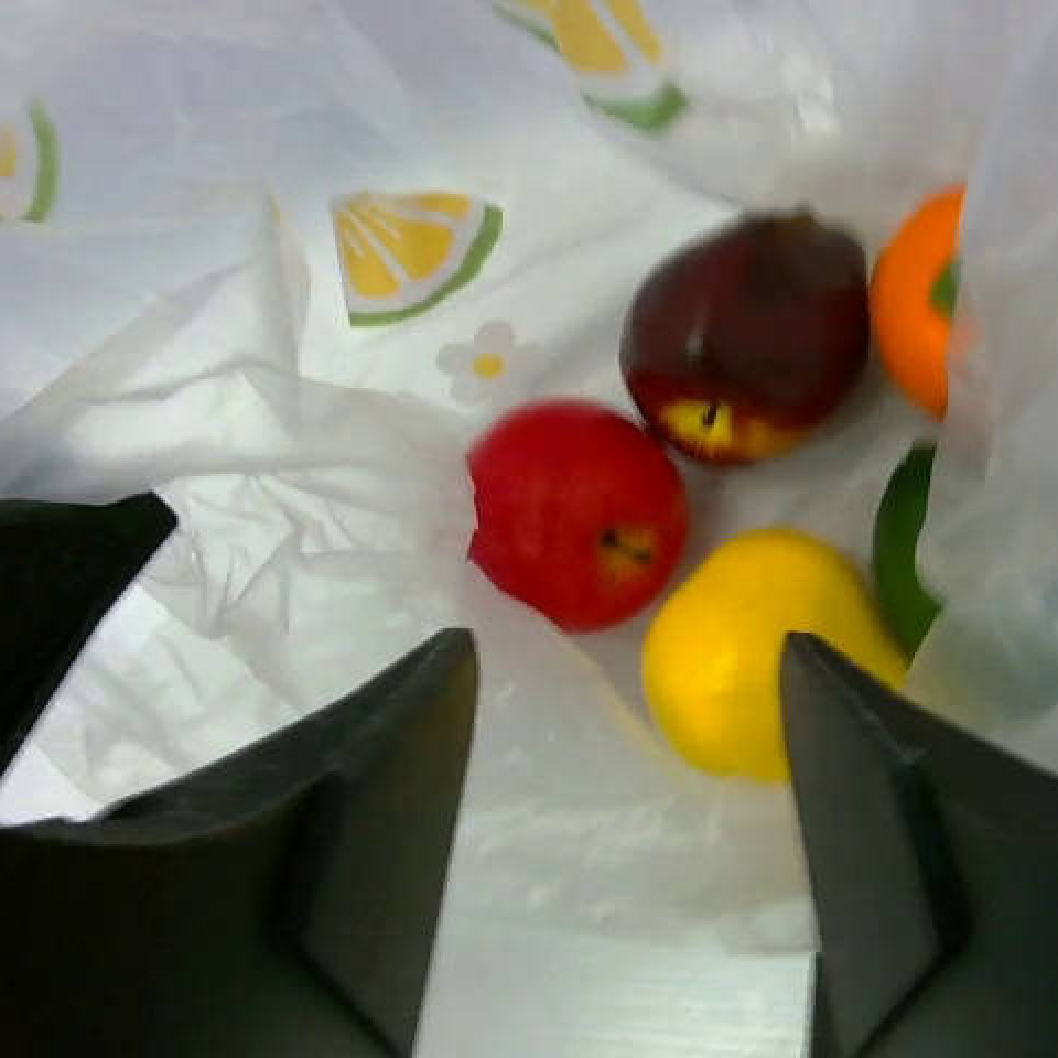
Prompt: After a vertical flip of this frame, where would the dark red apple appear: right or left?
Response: Right.

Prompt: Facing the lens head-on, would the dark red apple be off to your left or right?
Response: Left.

